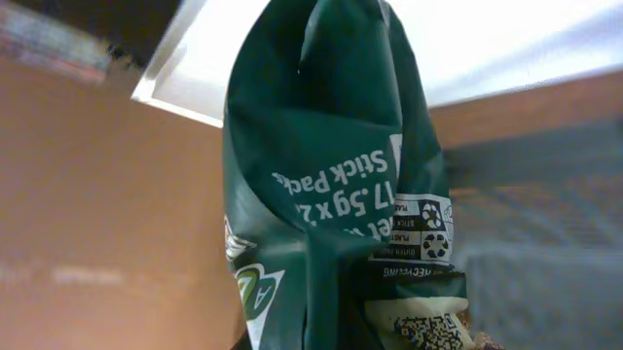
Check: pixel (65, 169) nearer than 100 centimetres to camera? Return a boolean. true
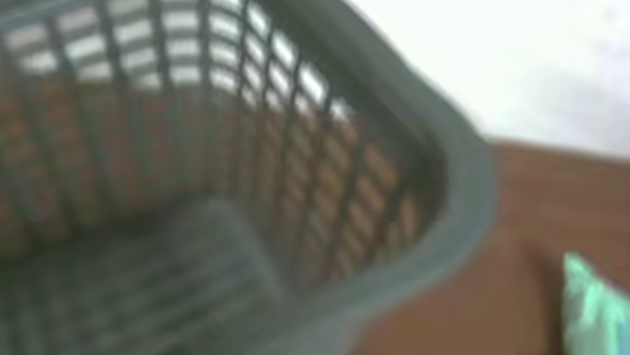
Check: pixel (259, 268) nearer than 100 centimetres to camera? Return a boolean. true
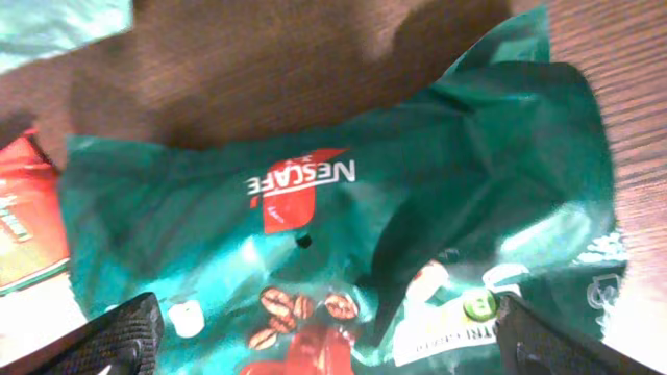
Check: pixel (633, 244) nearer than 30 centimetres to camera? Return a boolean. true
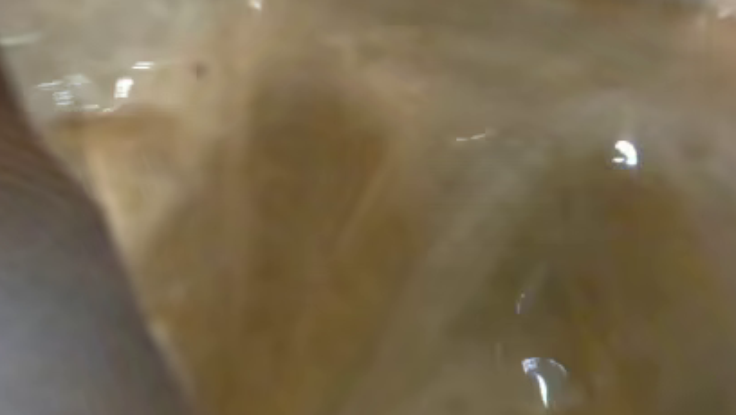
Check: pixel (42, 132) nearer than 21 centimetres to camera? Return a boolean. true
